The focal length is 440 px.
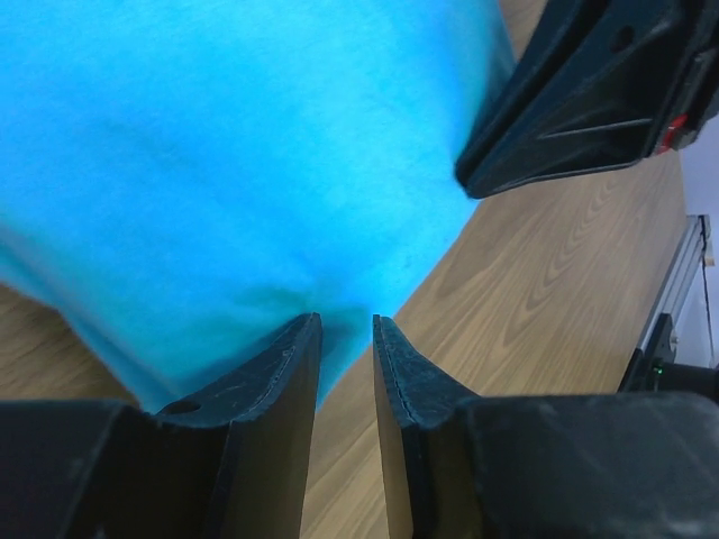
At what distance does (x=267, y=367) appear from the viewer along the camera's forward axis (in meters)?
0.10

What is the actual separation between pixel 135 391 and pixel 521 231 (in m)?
0.25

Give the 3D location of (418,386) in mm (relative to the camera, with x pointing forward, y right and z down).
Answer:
(85, 11, 21)

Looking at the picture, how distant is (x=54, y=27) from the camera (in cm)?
9.6

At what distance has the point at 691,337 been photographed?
2.169ft

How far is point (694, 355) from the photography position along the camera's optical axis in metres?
0.68

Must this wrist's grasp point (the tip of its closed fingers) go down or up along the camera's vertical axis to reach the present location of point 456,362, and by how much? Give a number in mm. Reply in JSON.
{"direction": "down", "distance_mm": 31}

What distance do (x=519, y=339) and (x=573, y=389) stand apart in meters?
0.11

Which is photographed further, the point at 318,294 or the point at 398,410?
the point at 318,294

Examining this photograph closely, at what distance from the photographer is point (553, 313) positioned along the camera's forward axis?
0.33 metres

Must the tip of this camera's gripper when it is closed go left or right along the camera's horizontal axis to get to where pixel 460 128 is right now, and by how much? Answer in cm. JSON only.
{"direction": "right", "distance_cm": 5.0}

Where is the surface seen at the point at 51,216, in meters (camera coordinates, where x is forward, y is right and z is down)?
(0.096, -0.068, -0.013)

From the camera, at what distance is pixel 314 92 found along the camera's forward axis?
0.14 metres

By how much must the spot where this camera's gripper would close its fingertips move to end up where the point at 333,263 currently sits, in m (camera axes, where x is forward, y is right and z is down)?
(0.000, -0.004, -0.020)

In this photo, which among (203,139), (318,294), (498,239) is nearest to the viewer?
(203,139)

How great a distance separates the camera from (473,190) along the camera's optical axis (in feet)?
0.66

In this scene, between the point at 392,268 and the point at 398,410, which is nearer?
the point at 398,410

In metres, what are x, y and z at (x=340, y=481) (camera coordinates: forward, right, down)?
(0.188, -0.009, 0.088)

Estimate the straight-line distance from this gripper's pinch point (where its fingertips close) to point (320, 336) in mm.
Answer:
10

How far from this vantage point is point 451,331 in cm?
23.9

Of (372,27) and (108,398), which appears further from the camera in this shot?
(372,27)

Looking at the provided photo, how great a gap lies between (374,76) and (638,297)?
0.45 m

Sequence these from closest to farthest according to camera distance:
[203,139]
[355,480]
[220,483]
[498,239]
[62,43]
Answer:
[220,483] < [62,43] < [203,139] < [355,480] < [498,239]

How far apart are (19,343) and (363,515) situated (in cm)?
15.4

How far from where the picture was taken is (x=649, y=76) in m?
0.17

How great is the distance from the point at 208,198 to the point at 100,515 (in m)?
0.10
